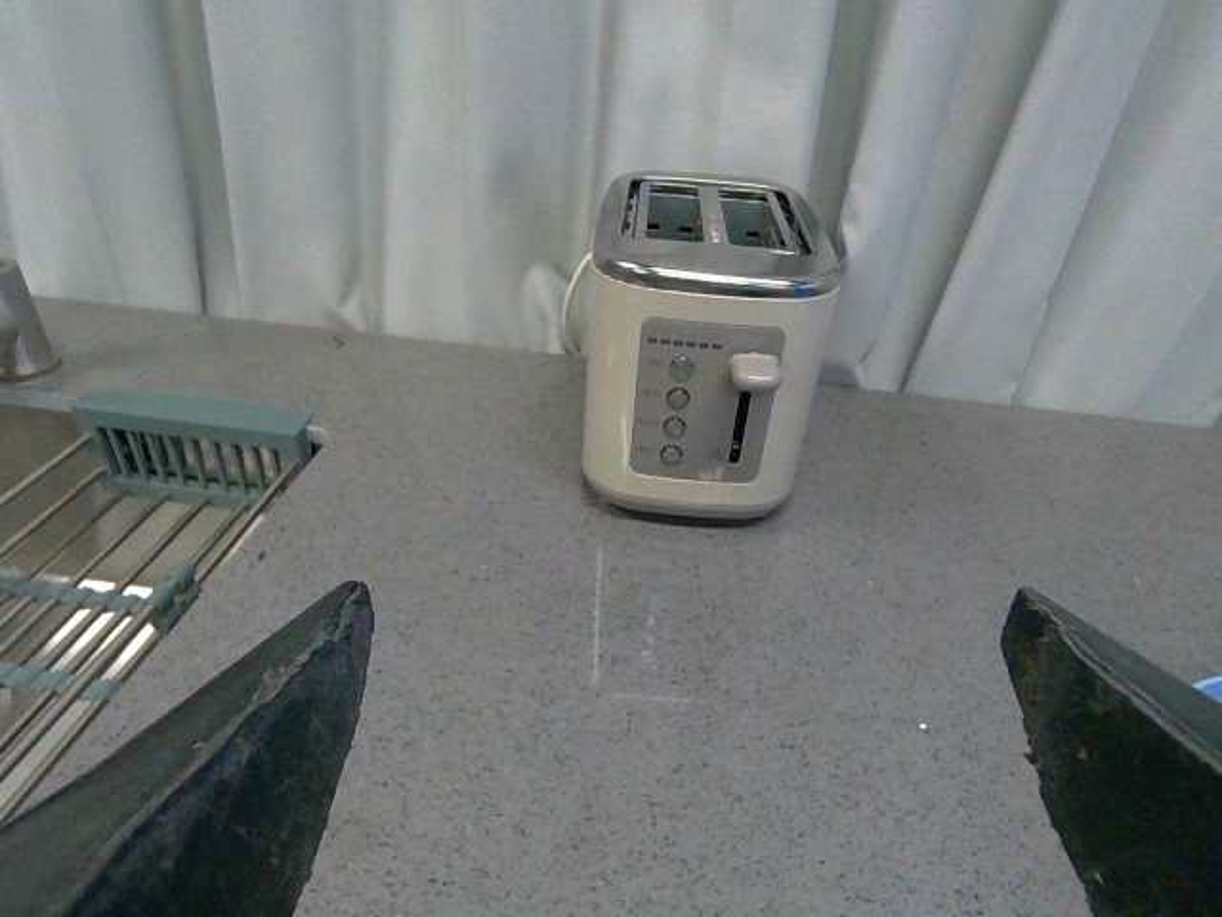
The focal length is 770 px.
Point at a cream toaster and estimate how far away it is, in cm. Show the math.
Pixel: (715, 268)
Endpoints: (584, 337), (822, 355)
Size in pixels = sqrt((822 - 584)^2 + (355 - 337)^2) = 239 px
Actual size ≈ 14.6 cm
Distance from the camera = focal length * actual size / size in pixels = 770 * 14.6 / 239 = 47.0 cm
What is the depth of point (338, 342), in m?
0.749
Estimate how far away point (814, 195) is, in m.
0.650
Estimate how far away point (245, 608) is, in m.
0.442
